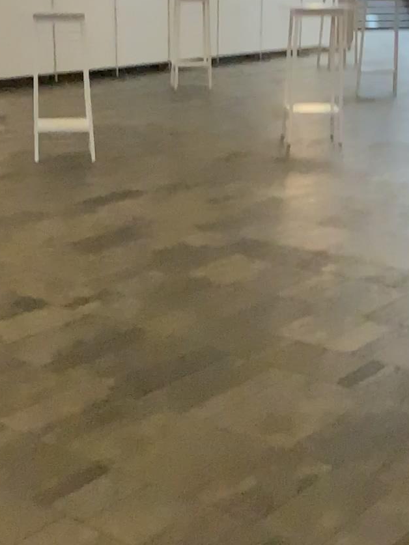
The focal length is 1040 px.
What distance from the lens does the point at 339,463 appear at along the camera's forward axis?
3.31m

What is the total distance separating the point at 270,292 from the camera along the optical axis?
494cm

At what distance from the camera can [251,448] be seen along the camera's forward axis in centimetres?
339

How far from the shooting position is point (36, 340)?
431cm

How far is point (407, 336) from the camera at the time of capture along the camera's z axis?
443 centimetres

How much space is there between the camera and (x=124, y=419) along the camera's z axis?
358 cm
